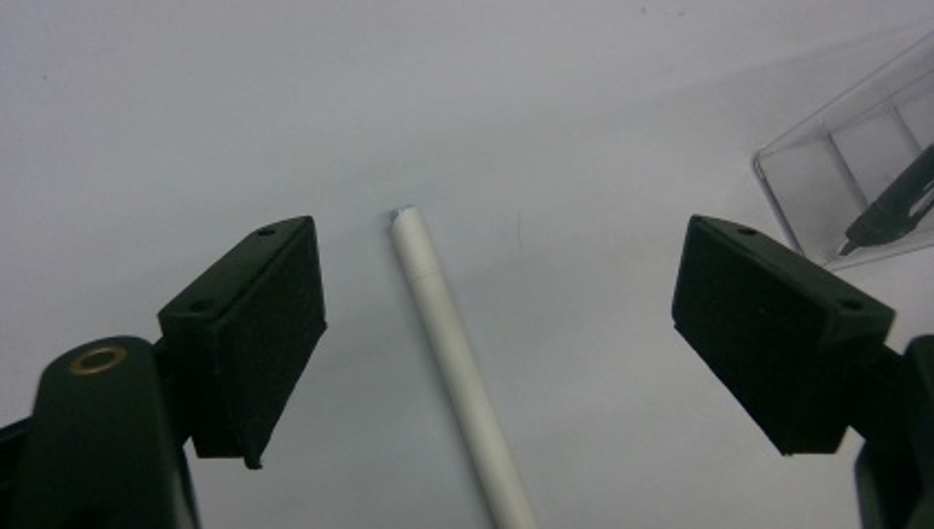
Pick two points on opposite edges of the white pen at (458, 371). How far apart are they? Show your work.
Real size ≈ 1.3 cm
Endpoints: (441, 378), (476, 365)
Size in the image = √((476 - 441)² + (378 - 365)²) = 37 px
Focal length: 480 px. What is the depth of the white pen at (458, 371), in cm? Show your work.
Distance = focal length × real size / size in the image = 480 × 1.3 / 37 = 16.9 cm
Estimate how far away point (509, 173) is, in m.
0.200
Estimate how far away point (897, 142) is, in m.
0.154
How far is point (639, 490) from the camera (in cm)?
17.4
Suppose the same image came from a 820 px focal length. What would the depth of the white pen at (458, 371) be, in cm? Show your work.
Distance = focal length × real size / size in the image = 820 × 1.3 / 37 = 28.8 cm
